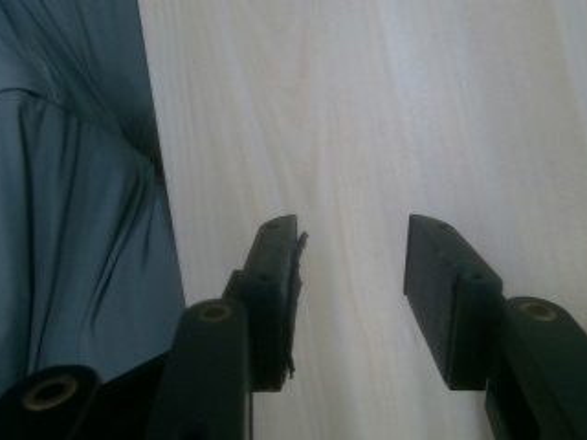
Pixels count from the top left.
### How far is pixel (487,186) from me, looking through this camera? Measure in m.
0.172

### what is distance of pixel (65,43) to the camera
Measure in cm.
25.5

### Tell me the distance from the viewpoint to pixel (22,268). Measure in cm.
22.5

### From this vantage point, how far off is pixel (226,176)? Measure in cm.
17.9

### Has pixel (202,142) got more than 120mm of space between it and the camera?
Yes.

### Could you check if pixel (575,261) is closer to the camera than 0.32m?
Yes.

